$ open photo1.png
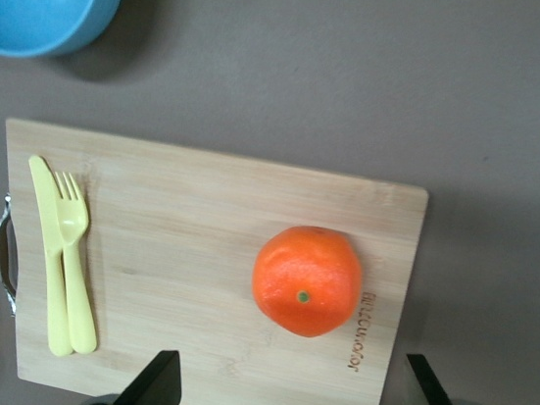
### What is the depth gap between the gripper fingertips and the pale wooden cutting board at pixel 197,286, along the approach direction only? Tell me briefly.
14.6 centimetres or so.

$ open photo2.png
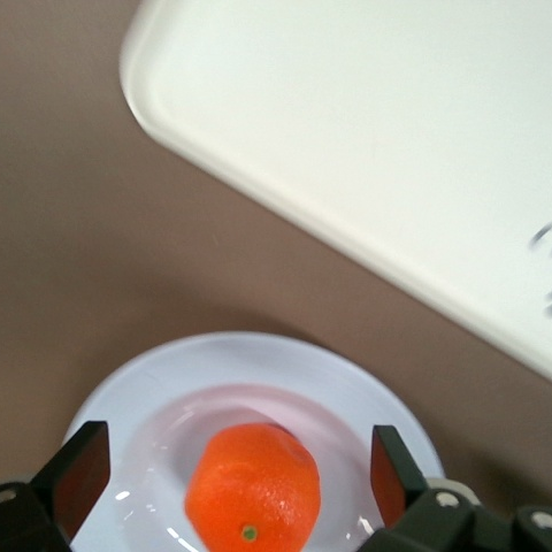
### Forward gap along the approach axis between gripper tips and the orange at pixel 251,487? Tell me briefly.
4.1 centimetres in the pointing direction.

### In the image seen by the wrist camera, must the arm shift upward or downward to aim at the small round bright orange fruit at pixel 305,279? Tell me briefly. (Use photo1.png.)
Up, in its own frame.

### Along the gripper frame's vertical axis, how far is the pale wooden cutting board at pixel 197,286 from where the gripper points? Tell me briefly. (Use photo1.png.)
0.4 centimetres up in the wrist view.

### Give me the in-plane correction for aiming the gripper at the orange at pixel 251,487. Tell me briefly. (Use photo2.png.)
Correction is 0.2 centimetres to the right and 3.8 centimetres down.

